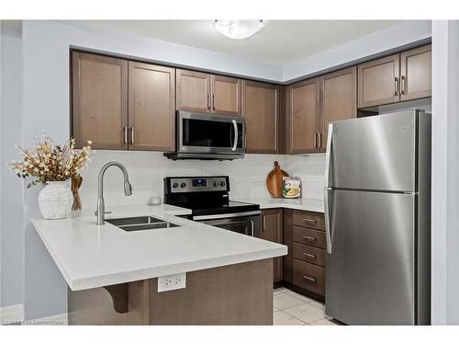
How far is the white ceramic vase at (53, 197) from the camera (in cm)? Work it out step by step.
Edges: (55, 181), (55, 219)
Actual span ~ 24.4 cm
Apparent span = 219 - 181 = 38 px
Focal length ~ 360 px
Depth = focal length * actual span / apparent span = 360 * 24.4 / 38 = 231.2 cm
